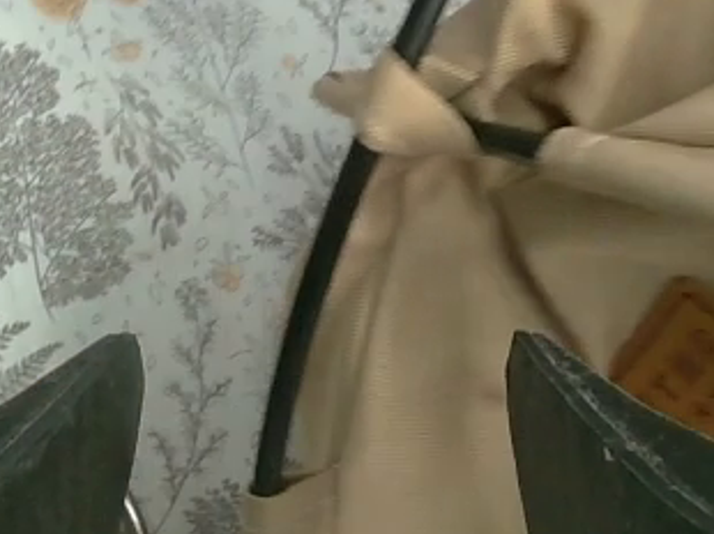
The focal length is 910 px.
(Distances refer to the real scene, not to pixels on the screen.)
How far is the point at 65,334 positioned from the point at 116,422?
1.023ft

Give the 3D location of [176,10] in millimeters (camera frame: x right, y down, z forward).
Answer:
(-107, -152, 529)

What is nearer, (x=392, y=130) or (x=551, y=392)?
(x=551, y=392)

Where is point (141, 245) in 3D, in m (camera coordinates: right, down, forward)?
(-0.110, -0.011, 0.459)

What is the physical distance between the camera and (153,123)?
19.32 inches

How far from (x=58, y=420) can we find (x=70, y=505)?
1.2 cm

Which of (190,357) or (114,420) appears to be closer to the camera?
(114,420)

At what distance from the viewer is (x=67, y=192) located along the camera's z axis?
17.87 inches

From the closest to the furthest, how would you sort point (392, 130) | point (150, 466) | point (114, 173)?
1. point (392, 130)
2. point (150, 466)
3. point (114, 173)

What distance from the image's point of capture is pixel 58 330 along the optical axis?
424 mm

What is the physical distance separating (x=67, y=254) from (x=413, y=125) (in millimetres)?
313

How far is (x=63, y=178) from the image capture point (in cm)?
45.6

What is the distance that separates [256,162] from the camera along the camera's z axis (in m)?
0.508

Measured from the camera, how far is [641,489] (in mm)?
87

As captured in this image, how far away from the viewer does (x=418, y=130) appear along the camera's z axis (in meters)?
0.169

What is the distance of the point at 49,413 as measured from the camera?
105 mm

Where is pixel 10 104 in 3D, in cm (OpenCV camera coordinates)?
(-18.0, -8.4, 46.1)

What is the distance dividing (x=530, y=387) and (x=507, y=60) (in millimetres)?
69

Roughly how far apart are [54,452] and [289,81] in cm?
45.9

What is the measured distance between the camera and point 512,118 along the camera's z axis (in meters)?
0.184

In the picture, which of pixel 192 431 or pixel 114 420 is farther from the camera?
pixel 192 431

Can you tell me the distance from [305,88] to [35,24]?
15.8cm

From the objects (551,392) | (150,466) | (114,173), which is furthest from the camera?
(114,173)
